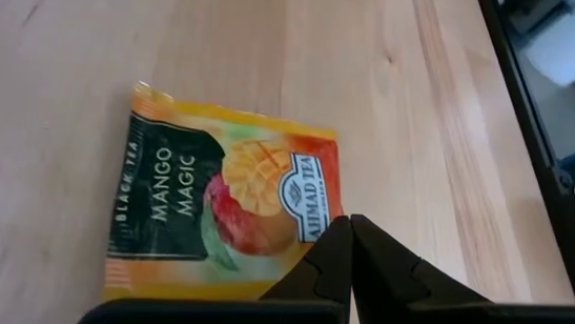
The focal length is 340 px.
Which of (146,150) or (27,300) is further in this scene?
(146,150)

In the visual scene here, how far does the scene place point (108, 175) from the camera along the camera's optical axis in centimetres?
9.0

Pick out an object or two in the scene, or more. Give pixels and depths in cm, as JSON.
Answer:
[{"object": "yellow-orange mango tea sachet", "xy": [225, 205], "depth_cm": 9.8}]

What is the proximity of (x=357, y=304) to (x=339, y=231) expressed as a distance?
1.8 centimetres

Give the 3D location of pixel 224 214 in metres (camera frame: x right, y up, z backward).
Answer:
(-0.018, -0.015, -0.097)

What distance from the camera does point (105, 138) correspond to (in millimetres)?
94

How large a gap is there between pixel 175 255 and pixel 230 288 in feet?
0.06

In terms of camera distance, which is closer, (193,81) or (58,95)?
(58,95)

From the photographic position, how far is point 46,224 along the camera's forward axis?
0.08m

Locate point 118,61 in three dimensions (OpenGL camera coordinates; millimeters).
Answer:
(-50, 30, -104)

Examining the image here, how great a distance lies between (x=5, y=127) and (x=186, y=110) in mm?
43

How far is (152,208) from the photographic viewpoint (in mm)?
89

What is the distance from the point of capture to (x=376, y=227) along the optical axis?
0.09 m

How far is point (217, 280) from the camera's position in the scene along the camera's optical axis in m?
0.09

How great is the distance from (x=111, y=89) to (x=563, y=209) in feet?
0.78

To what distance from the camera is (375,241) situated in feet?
0.26

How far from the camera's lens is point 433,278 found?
0.06 metres

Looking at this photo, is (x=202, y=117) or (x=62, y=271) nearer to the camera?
(x=62, y=271)
